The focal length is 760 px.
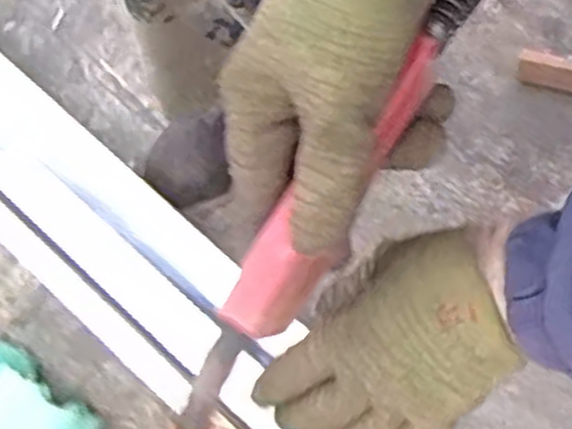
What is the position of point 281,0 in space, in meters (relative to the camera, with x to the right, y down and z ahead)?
(-0.001, -0.084, 0.302)

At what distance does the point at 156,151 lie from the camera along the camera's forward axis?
2.563ft

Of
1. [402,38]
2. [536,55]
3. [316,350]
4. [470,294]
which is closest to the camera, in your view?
[402,38]

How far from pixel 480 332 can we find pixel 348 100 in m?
0.14

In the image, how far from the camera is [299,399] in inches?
16.53

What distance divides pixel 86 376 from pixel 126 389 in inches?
1.53

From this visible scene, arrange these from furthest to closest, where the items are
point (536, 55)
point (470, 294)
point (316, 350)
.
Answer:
point (536, 55), point (316, 350), point (470, 294)

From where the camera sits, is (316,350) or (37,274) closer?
(316,350)

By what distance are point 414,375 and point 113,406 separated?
0.45 meters

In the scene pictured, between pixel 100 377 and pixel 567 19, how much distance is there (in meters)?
0.58

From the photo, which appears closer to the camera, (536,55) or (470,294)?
(470,294)

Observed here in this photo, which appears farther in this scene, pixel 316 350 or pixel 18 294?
pixel 18 294

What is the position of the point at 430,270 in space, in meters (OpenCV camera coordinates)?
(0.069, 0.027, 0.360)

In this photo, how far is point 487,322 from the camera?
0.35 metres

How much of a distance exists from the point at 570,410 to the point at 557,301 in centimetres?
40.2

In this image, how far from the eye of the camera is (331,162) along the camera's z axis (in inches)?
12.02

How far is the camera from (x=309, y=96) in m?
0.30

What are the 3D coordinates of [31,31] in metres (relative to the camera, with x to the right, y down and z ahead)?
(-0.264, -0.198, 0.882)

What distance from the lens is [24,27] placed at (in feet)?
2.91

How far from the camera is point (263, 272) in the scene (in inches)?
12.88

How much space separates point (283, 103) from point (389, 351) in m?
0.13

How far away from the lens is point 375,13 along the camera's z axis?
28.9 centimetres

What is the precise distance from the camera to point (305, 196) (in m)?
0.32
